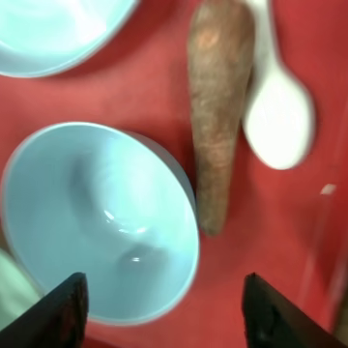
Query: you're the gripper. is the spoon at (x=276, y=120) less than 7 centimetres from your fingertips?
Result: No
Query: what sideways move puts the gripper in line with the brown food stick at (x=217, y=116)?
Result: Right by 2.5 centimetres
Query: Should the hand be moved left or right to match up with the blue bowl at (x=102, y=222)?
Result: Left
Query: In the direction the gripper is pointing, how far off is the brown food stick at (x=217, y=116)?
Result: Approx. 7.9 centimetres
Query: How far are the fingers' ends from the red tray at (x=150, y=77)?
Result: Approx. 12.7 centimetres
